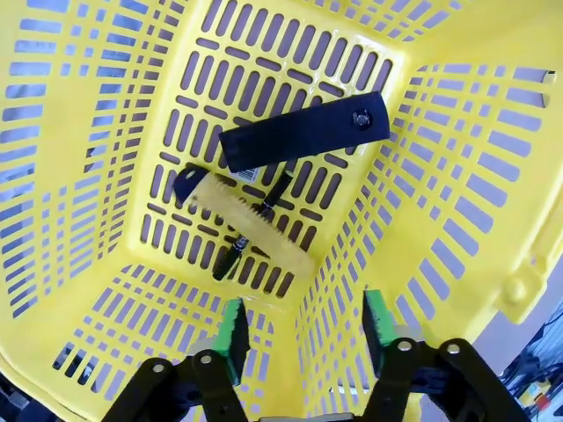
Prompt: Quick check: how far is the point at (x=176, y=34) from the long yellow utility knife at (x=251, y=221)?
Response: 17.4 centimetres

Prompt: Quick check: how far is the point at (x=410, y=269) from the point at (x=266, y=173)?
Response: 15.4 centimetres

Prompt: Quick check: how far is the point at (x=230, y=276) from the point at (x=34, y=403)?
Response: 200.5 centimetres

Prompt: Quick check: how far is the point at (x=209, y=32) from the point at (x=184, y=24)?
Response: 2.4 centimetres

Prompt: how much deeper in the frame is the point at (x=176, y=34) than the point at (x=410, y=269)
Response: By about 6.6 centimetres.

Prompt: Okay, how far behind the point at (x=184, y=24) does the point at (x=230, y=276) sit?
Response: by 9.1 centimetres

